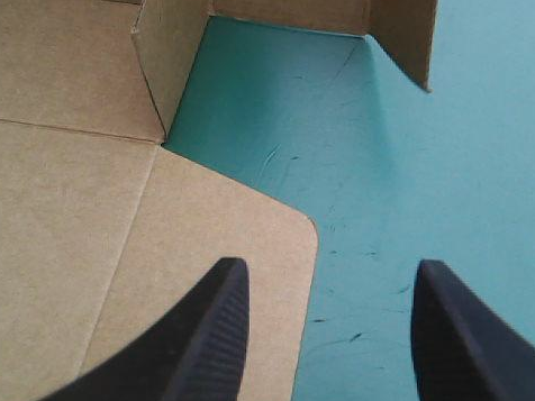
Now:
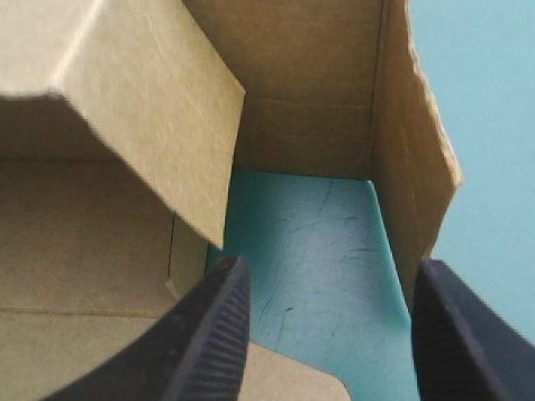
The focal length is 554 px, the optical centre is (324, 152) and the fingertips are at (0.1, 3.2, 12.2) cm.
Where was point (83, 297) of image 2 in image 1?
[46, 112]
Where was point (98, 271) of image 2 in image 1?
[66, 91]
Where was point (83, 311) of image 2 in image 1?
[44, 124]
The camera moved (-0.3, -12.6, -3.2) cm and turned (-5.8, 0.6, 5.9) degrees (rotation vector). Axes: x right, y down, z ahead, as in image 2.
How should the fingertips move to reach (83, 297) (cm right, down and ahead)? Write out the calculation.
In image 1: (46, 112)
Lens distortion: small
Corrected for the turn = (46, 112) rotated by (5.8, -0.6, -5.9) degrees = (30, 84)
Shift in y = 84 − 297 = -213 px
Pixels from centre = 84 − 152 = -68 px
Depth = (focal length × move down − pixels from centre × move ahead) ÷ shift = (554 × (-12.6) − (-68) × (-3.2)) ÷ (-213) = (-6980.4 − 217.6) ÷ (-213) = -7198 ÷ (-213) = 33.8 cm
Right of the camera ≈ -14.5 cm
Down from the camera ≈ 8.7 cm
From the fingertips = (right, down, depth) − fingertips = (-14.5, 8.7, 33.8) − (0.1, 3.2, 12.2) = (-14.6, 5.5, 21.6) cm
Would the fingertips close on that exact spot? no
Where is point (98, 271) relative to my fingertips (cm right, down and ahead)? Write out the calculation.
In image 1: (66, 91)
Lens distortion: small
Corrected for the turn = (66, 91) rotated by (5.8, -0.6, -5.9) degrees = (47, 61)
Shift in y = 61 − 271 = -210 px
Pixels from centre = 61 − 152 = -91 px
Depth = (focal length × move down − pixels from centre × move ahead) ÷ shift = (554 × (-12.6) − (-91) × (-3.2)) ÷ (-210) = (-6980.4 − 291.2) ÷ (-210) = -7271.6 ÷ (-210) = 34.6 cm
Right of the camera = (x − centre x) × depth ÷ focal length = (98 − 324) × 34.6 ÷ 554 = -14.1 cm
Down from the camera = (y − centre y) × depth ÷ focal length = (271 − 152) × 34.6 ÷ 554 = 7.4 cm
From the fingertips = (right, down, depth) − fingertips = (-14.1, 7.4, 34.6) − (0.1, 3.2, 12.2) = (-14.2, 4.2, 22.4) cm
Would the fingertips close on that exact spot? no
